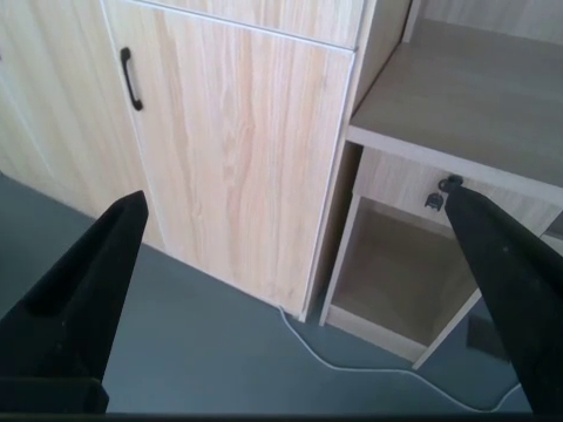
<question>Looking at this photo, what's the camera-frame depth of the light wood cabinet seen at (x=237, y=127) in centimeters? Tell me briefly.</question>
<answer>Around 69.3 cm.</answer>
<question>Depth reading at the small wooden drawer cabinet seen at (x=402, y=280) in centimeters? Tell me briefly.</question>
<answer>107.3 cm or so.</answer>
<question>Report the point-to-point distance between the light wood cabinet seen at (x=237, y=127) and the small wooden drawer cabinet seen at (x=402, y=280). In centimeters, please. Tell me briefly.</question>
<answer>About 67.0 cm, straight-line.</answer>
